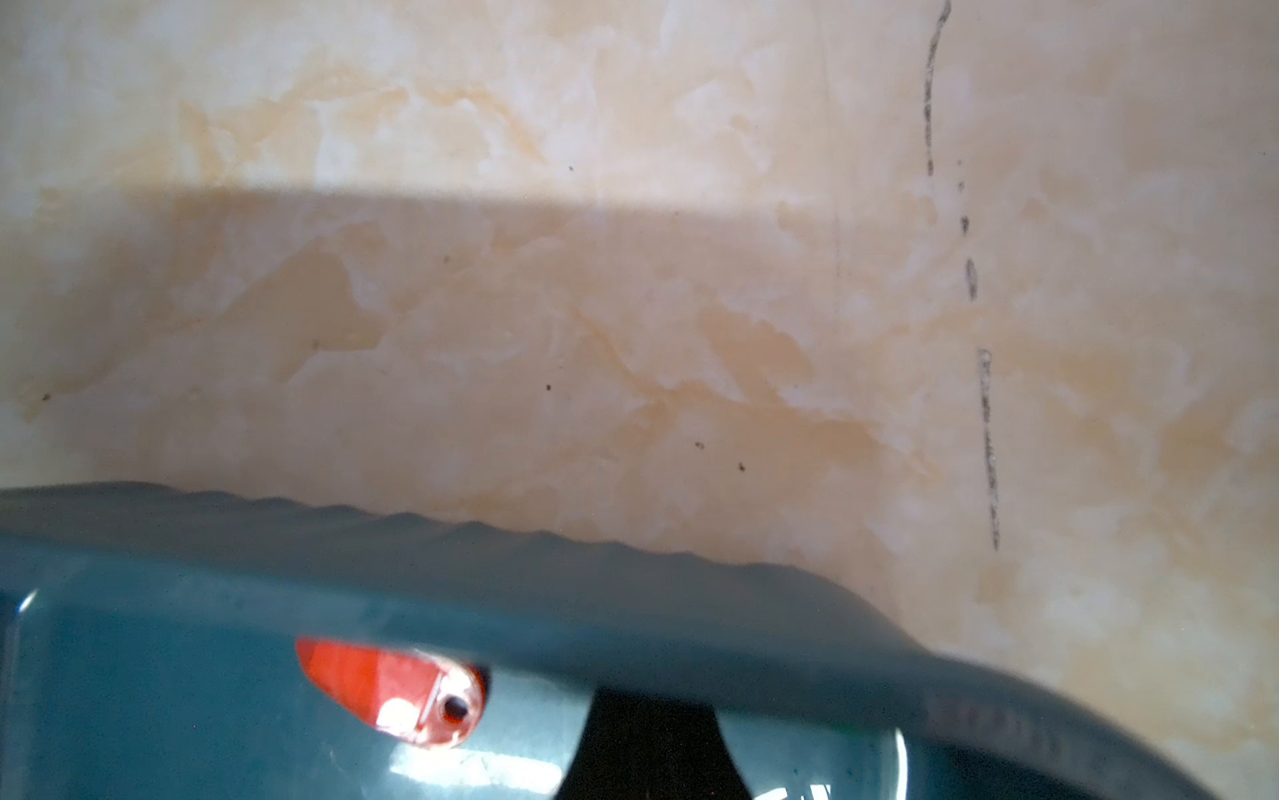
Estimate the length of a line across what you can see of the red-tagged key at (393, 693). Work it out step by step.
Real size: about 4.1 cm
Edge pixels: (307, 676), (482, 711)
Size in pixels = sqrt((482 - 307)^2 + (711 - 676)^2) = 178 px
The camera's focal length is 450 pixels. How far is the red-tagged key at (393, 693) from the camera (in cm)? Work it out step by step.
Depth = focal length * real size / size in pixels = 450 * 4.1 / 178 = 10.4 cm
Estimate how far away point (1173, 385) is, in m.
0.101
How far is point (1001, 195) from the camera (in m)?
0.104
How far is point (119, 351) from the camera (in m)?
0.118
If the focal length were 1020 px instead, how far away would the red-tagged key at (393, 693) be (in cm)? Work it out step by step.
Depth = focal length * real size / size in pixels = 1020 * 4.1 / 178 = 23.5 cm
